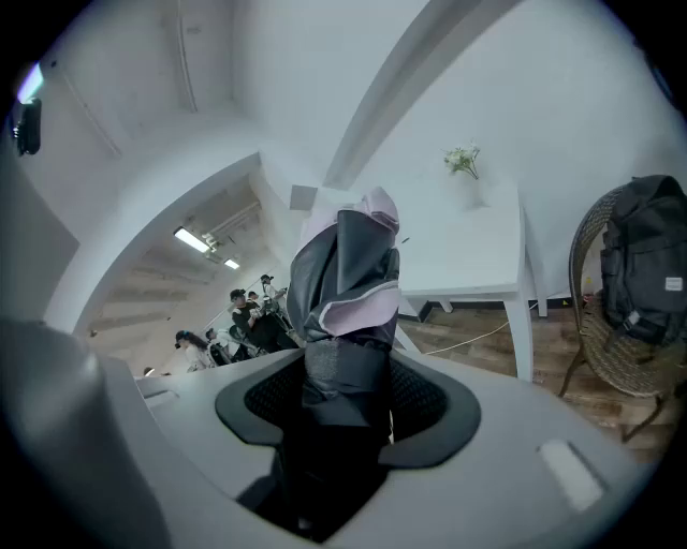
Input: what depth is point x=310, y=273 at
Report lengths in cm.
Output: 10.5
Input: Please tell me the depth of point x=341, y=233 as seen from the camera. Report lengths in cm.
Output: 10.9
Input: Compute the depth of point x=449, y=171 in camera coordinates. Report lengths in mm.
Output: 502
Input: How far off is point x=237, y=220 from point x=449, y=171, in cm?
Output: 376.2
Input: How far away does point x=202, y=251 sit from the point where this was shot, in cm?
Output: 287.9
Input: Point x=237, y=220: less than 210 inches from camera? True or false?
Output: true
